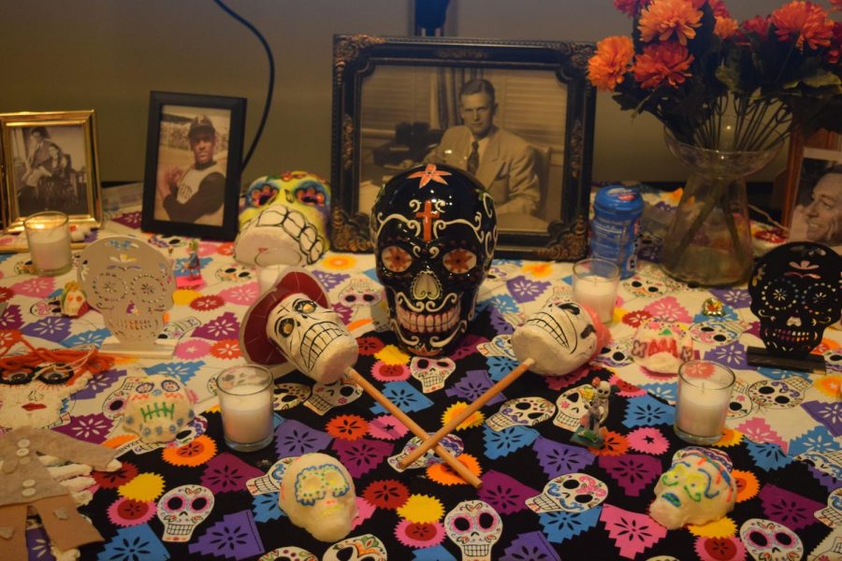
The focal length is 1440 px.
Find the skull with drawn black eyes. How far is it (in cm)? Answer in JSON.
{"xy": [433, 253], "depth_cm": 144.0}
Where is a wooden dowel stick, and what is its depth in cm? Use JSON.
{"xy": [413, 427], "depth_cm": 134.9}
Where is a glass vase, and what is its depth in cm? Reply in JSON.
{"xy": [713, 216], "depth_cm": 160.3}
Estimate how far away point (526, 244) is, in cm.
167.0
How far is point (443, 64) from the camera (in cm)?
162.6
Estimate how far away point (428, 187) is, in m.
1.45
